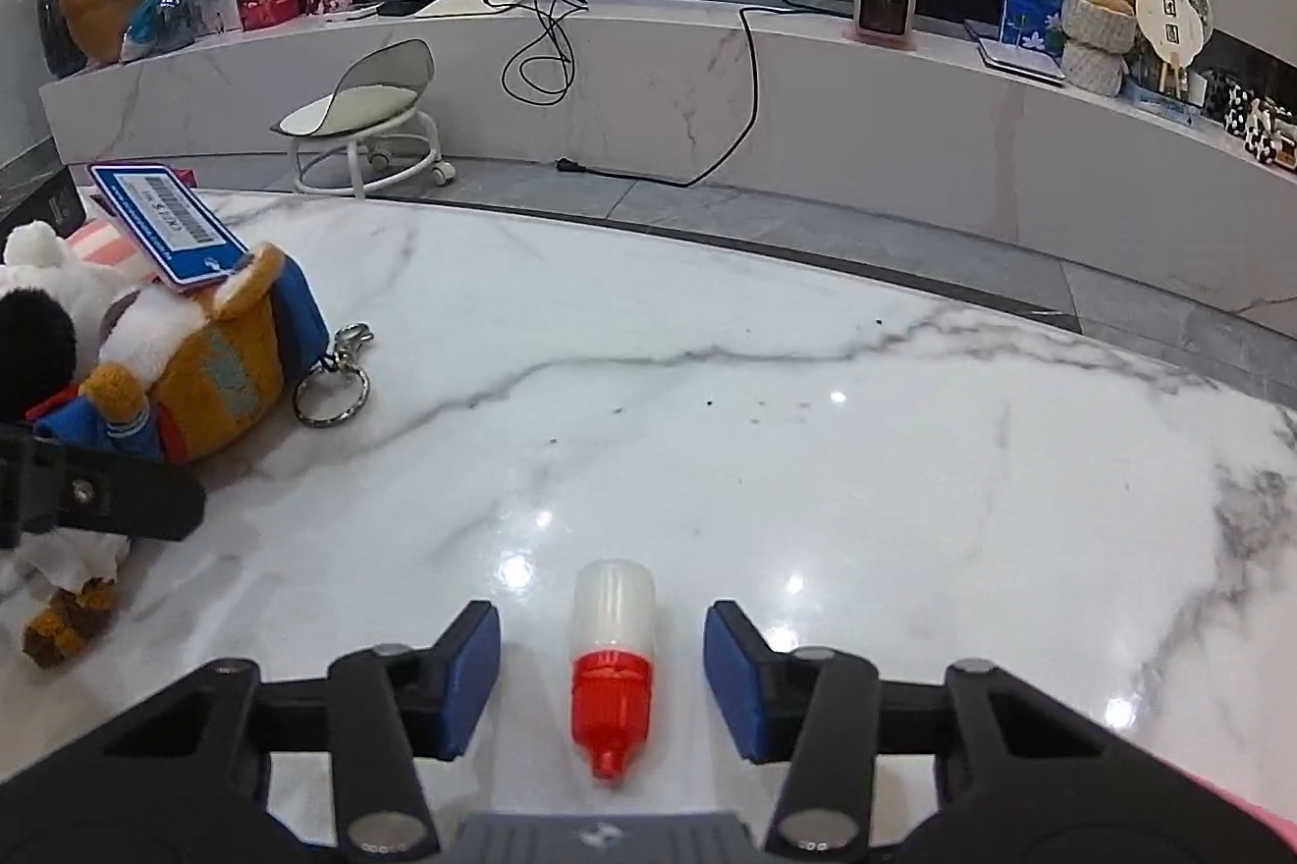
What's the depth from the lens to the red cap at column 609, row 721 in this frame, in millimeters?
142 millimeters from the camera.

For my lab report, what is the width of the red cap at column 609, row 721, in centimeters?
It measures about 1.6 centimeters.

